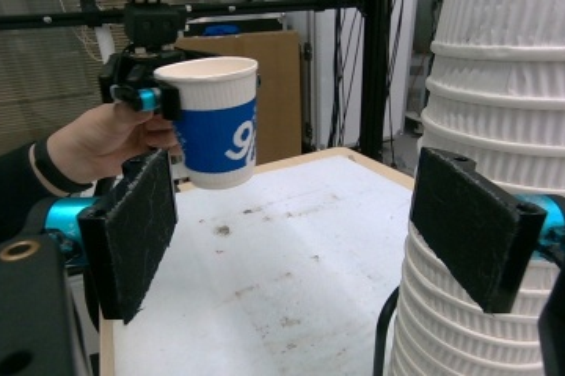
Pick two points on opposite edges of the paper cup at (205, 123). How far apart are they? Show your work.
True span ≈ 10.4 cm
Edge pixels: (205, 58), (205, 187)
Span in the image = 187 - 58 = 129 px
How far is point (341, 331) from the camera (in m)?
0.35
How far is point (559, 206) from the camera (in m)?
0.08
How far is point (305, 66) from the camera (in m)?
2.19
